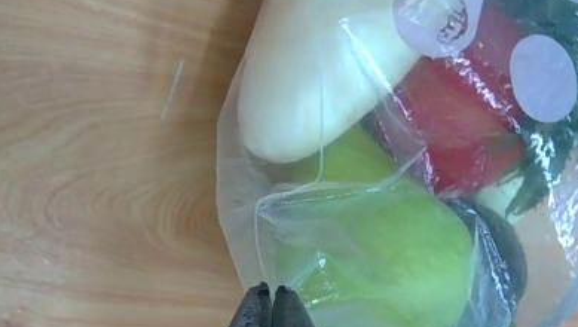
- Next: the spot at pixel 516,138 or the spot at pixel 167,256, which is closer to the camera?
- The spot at pixel 516,138
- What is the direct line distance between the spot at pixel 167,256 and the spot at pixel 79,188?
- Approx. 1.8 inches
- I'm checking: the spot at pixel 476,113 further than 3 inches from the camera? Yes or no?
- Yes
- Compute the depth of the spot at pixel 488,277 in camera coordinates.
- Approx. 8.3 inches
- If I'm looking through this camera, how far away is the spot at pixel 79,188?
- Approx. 8.7 inches
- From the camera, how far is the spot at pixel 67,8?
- Approx. 8.2 inches
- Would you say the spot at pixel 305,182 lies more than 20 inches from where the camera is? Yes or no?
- No
